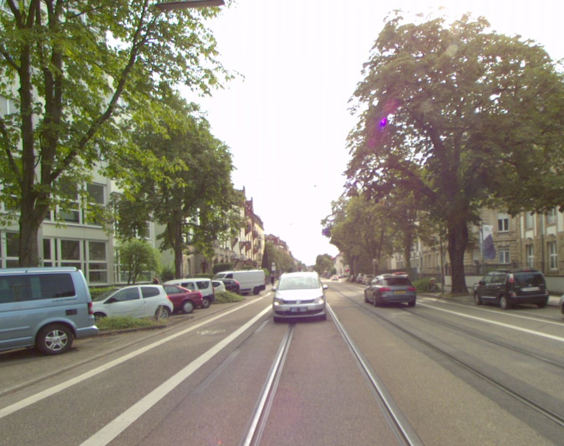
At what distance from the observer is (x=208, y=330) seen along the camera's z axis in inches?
506

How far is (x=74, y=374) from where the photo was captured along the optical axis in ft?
24.5

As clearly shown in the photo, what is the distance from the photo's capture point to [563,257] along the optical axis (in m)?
28.5

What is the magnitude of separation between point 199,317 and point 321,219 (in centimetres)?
5573

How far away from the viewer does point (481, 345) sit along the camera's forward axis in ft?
27.0

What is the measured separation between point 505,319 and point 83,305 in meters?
13.0

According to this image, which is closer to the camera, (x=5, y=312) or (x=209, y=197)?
(x=5, y=312)

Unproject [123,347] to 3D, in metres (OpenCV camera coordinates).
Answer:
(-4.07, 3.23, 10.22)

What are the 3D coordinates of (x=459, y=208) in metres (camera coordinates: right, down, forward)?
(9.75, -0.77, 21.66)

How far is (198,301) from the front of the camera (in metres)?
18.6

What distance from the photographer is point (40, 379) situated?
7.05m

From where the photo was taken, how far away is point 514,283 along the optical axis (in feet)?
49.6

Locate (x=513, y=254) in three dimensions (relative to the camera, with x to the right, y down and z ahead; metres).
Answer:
(25.62, 3.44, 42.62)

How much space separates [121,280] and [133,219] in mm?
9830

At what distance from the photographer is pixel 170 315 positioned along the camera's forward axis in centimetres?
1561

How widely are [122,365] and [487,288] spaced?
15257 mm

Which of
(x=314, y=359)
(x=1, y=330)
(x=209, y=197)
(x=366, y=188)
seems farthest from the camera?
(x=366, y=188)

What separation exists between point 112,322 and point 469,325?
11066mm

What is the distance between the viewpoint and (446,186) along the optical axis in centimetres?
2263

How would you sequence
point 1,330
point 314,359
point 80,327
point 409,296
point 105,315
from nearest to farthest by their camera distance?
point 314,359, point 1,330, point 80,327, point 105,315, point 409,296

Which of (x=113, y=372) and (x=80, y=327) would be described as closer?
(x=113, y=372)

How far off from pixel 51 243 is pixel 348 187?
18.5 m

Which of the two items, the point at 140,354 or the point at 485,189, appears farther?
the point at 485,189
